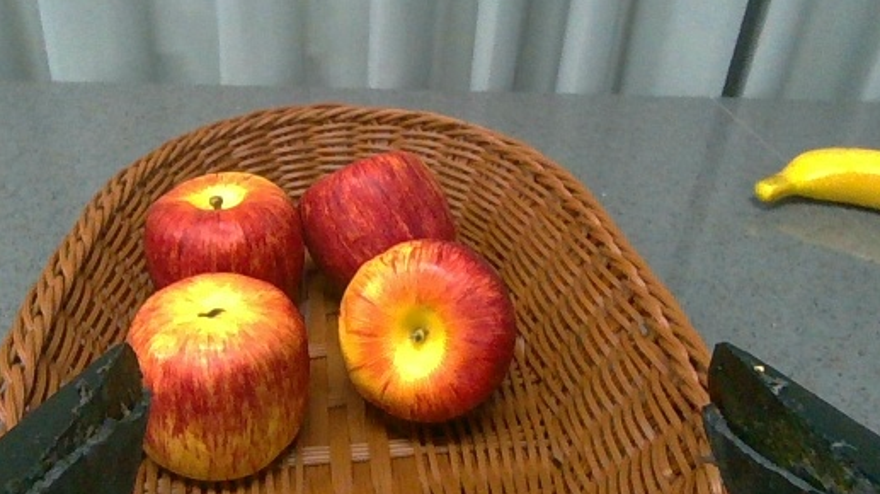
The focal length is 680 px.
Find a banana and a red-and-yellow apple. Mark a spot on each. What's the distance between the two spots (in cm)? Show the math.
Banana: pixel (857, 176), depth: about 44.5 cm
Red-and-yellow apple: pixel (222, 222), depth: about 28.7 cm
Difference in the image plane: about 38.9 cm
Depth difference = 44.5 - 28.7 = 15.8 cm
Straight-line distance = sqrt(difference in the image plane^2 + depth difference^2) = sqrt(38.9^2 + 15.8^2) = 42.0 cm
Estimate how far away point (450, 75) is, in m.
0.668
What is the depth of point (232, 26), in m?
0.623
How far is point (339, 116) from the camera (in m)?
0.413
